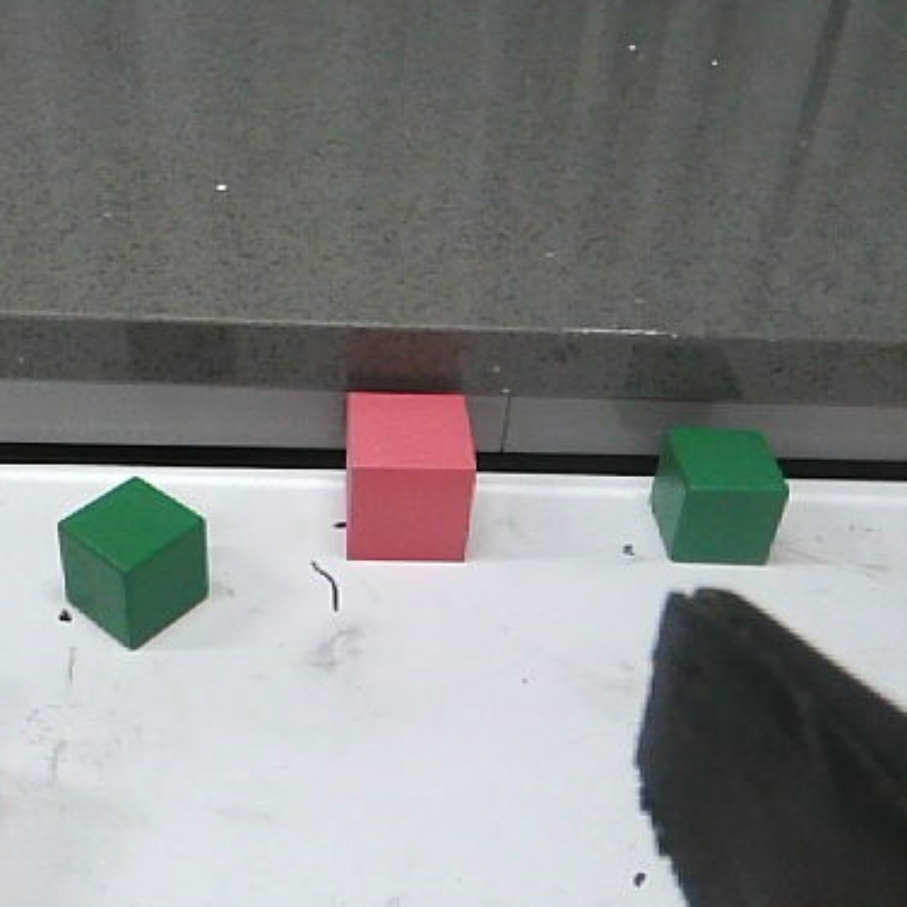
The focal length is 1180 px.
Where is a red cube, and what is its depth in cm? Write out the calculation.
Position in the image: (410, 441)
Edge pixels: (411, 395), (411, 559)
Apparent size = 559 - 395 = 164 px
Real size ≈ 8.1 cm
Distance from the camera = focal length * real size / apparent size = 1180 * 8.1 / 164 = 58.3 cm
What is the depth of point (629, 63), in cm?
91.5
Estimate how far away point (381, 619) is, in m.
0.55
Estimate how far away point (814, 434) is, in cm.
63.2
